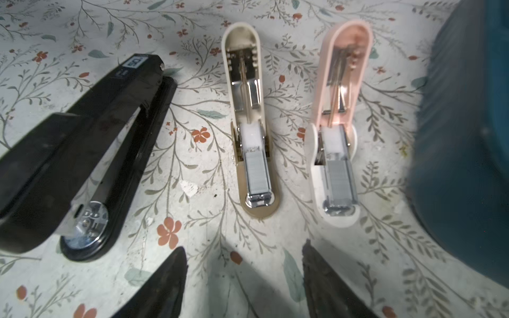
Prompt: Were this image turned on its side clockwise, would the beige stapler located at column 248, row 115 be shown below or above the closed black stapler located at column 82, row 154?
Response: below

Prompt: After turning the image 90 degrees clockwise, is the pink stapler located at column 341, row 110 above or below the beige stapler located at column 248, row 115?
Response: below

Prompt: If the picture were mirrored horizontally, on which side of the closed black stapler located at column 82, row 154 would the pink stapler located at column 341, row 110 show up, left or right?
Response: left

